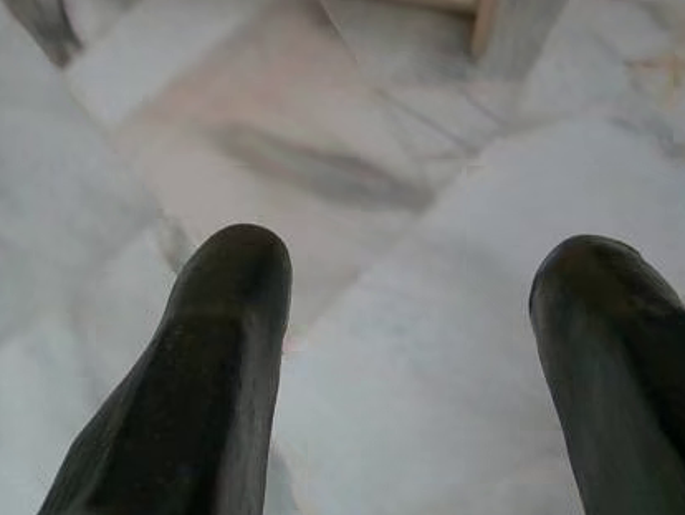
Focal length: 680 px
Ranking the spot at pixel <310, 75> and the spot at pixel <364, 416> by depth, the farther comes out as the spot at pixel <310, 75>.
The camera is separated from the spot at pixel <675, 217> by 71.1 cm.
The distance of the spot at pixel <632, 111> from the spot at pixel <675, 217> is about 13.5 cm.
Measured point to point, the spot at pixel <159, 235> and the spot at pixel <359, 274> are 22.5 cm apart.
The camera depth at the spot at pixel <632, 111> is 75.3 cm.
